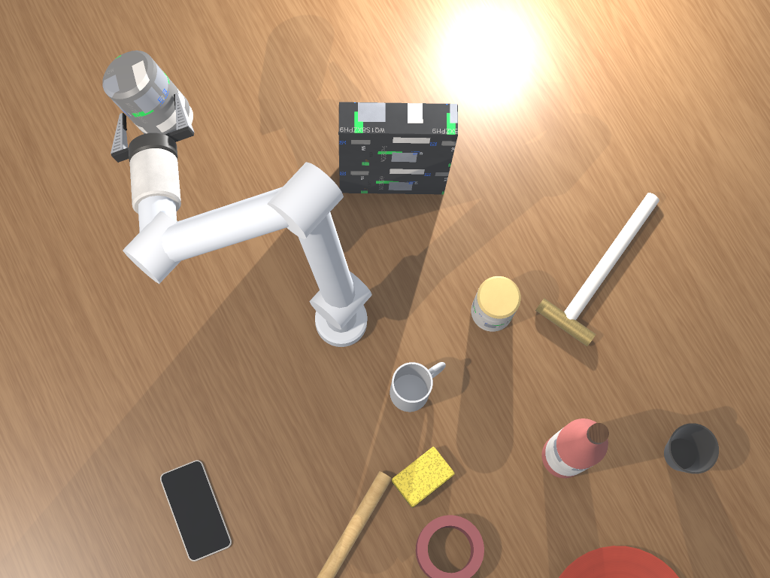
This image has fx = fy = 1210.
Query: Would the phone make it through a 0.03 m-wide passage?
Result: No.
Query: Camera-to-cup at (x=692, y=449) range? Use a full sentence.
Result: Relative to the camera, the cup at (x=692, y=449) sits at a depth of 2.1 m.
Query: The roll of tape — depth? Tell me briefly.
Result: The depth of the roll of tape is 2.0 m.
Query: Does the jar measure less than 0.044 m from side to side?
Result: No.
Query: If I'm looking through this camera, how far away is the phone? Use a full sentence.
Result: In this image, the depth of the phone is roughly 2.0 m.
